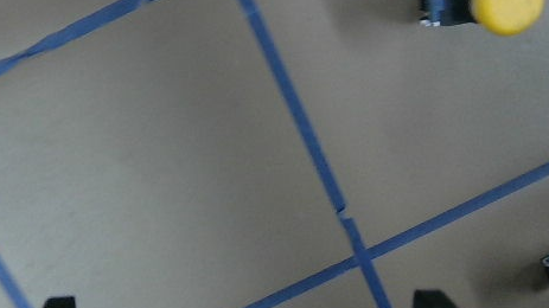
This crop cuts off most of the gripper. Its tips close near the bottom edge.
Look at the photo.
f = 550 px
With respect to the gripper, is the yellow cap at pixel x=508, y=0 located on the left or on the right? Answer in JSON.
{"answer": "right"}
